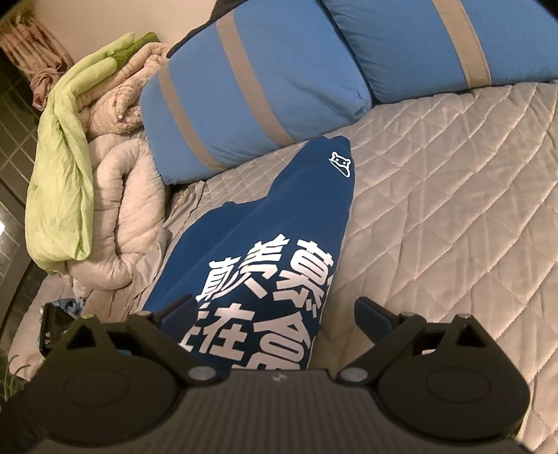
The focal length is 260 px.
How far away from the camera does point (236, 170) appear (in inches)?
22.38

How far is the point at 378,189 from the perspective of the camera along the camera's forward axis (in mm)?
268

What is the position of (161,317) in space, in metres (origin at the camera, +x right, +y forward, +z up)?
(-0.048, 0.096, -0.033)

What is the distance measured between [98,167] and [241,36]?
471 millimetres

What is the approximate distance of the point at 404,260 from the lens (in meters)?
0.20

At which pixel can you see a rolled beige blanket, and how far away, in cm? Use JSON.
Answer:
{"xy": [121, 210], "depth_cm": 57.3}

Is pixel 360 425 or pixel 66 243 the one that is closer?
pixel 360 425

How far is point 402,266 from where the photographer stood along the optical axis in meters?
0.20

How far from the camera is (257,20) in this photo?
33.4cm

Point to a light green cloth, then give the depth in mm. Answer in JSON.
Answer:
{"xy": [62, 181], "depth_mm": 418}

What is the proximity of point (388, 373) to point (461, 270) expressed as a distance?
0.16m

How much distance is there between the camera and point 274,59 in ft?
1.19

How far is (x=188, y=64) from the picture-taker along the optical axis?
0.43m

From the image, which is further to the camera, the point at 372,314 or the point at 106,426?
the point at 372,314

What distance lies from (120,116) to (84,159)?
6.80 inches

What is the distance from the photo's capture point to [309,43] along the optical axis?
0.33 m

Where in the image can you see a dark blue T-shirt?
(265, 244)

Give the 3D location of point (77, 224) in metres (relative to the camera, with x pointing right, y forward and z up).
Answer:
(-0.439, 0.445, 0.029)

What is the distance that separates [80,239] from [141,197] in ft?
0.63

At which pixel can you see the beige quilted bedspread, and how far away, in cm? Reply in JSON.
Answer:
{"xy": [453, 210], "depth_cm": 19.6}

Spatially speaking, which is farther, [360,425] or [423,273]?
[423,273]
